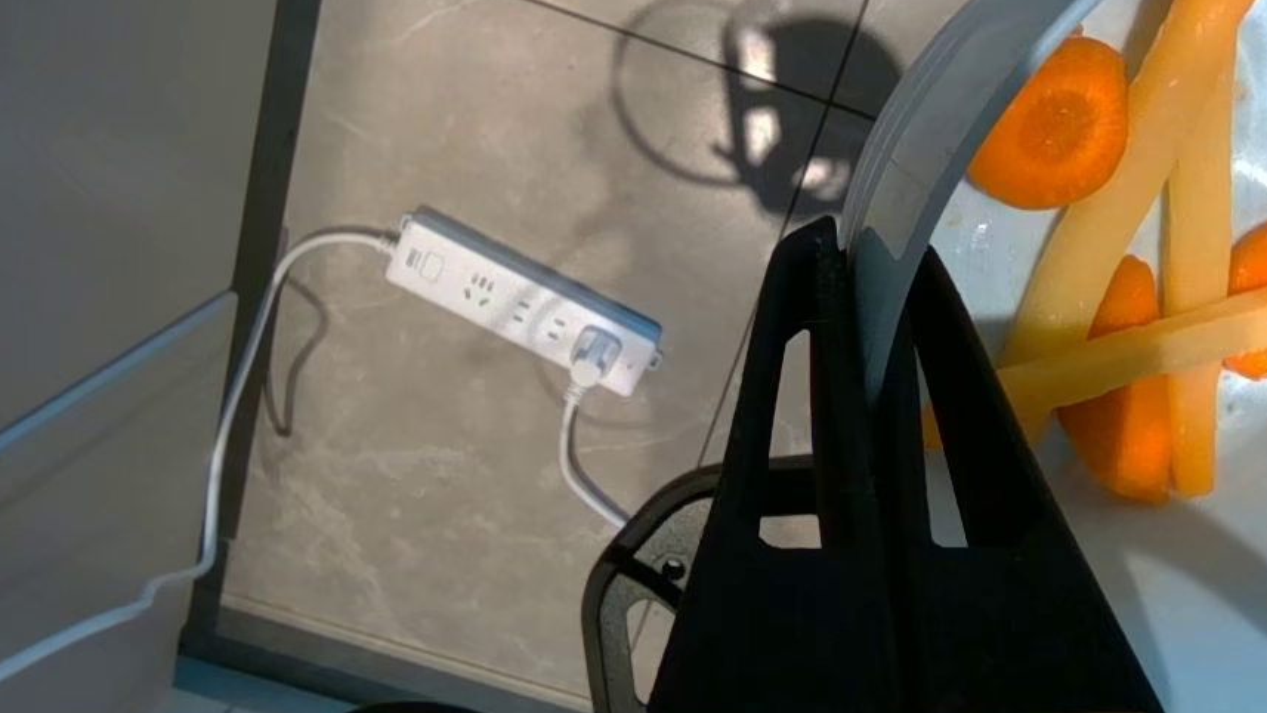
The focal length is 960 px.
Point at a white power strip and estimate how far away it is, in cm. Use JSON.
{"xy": [525, 305], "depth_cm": 73.9}
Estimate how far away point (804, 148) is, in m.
0.721
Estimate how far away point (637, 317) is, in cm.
76.9
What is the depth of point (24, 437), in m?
0.486
